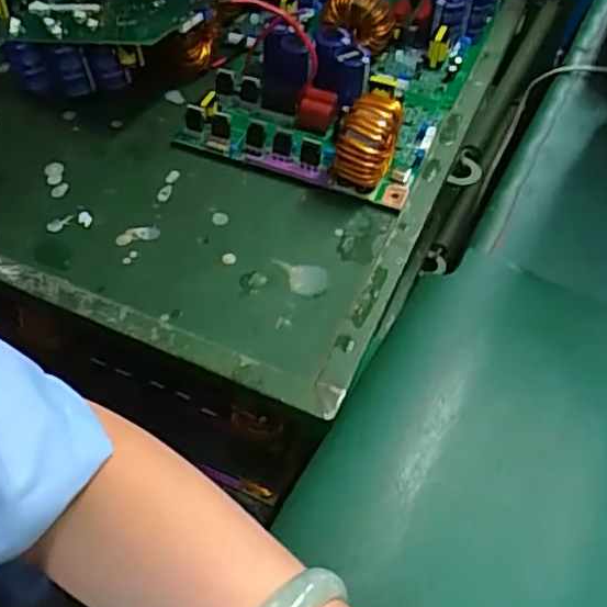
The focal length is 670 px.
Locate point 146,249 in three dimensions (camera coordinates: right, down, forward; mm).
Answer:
(-116, -40, 489)

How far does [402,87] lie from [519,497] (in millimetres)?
362

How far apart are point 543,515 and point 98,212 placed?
0.36 m

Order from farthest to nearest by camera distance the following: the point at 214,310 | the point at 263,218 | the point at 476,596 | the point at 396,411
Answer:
the point at 263,218 → the point at 214,310 → the point at 396,411 → the point at 476,596

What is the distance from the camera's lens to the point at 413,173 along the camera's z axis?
1.732 feet

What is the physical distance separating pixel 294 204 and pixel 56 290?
0.18m

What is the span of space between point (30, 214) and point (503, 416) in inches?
14.50

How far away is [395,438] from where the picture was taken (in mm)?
393

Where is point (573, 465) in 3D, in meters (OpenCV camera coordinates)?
(0.153, 0.092, 0.393)

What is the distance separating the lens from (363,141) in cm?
47.9

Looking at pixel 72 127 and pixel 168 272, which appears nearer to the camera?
pixel 168 272

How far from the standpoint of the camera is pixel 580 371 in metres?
0.42

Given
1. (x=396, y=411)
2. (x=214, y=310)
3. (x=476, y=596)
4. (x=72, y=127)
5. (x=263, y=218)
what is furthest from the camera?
(x=72, y=127)

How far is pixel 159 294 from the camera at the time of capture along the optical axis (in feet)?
1.51

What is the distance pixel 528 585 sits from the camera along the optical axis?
1.184ft

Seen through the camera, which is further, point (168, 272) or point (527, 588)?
point (168, 272)

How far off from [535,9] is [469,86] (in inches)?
7.01

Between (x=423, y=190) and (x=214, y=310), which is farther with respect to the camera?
(x=423, y=190)

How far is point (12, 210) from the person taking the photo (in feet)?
1.66

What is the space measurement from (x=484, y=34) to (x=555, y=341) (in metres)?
0.35

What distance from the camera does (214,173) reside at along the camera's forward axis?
1.745ft

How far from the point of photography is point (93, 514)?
0.30 metres

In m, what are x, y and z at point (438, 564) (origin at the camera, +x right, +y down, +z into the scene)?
(0.070, 0.136, 0.362)
